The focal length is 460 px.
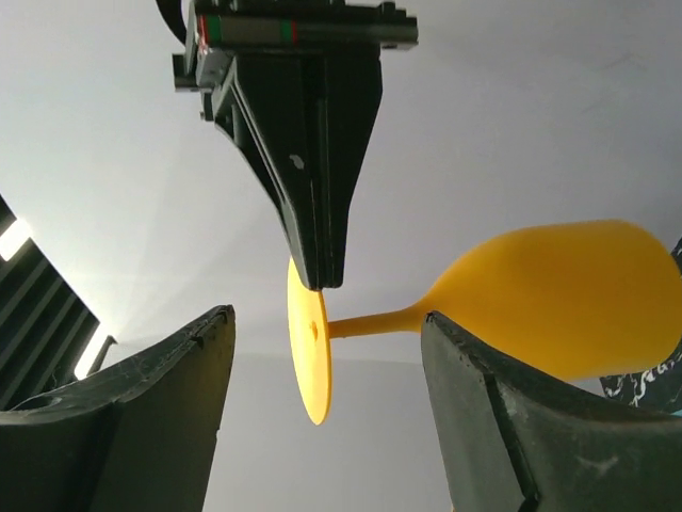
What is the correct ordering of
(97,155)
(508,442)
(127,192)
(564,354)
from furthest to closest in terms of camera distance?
(127,192) > (97,155) > (564,354) > (508,442)

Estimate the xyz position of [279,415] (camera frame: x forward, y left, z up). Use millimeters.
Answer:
(828, 111, -288)

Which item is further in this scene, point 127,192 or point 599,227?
point 127,192

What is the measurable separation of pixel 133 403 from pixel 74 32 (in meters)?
0.522

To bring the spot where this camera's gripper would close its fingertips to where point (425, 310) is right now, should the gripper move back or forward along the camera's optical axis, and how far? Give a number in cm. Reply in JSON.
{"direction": "forward", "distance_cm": 5.4}

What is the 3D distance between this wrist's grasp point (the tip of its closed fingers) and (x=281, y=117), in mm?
66

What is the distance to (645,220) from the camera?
25.31 inches

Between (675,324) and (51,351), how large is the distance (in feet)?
8.998

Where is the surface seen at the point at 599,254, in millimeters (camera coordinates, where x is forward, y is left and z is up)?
(197, -110, 1)

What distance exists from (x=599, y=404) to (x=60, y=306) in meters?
2.820

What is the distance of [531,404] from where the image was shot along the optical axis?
7.2 centimetres

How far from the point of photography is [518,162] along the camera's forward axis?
23.49 inches

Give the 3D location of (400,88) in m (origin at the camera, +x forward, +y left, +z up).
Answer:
(0.541, -0.069, 0.196)

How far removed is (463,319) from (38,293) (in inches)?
103.37

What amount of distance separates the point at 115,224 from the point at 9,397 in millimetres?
2013

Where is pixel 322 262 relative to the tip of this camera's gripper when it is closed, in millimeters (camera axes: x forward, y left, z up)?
(12, 2, 17)

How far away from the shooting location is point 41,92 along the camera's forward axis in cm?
50.8

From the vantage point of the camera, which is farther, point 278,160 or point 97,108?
point 97,108

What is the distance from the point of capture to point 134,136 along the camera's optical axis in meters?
0.545

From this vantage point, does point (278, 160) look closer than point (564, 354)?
Yes

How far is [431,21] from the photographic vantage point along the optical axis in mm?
490

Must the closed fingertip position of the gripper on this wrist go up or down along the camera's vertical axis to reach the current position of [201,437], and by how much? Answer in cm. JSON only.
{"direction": "down", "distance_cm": 2.5}

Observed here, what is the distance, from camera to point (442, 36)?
499 mm

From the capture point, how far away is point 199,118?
0.528 metres

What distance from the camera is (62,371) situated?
242.0cm

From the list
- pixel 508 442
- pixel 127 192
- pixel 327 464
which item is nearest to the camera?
pixel 508 442

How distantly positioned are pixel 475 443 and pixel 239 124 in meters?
0.149
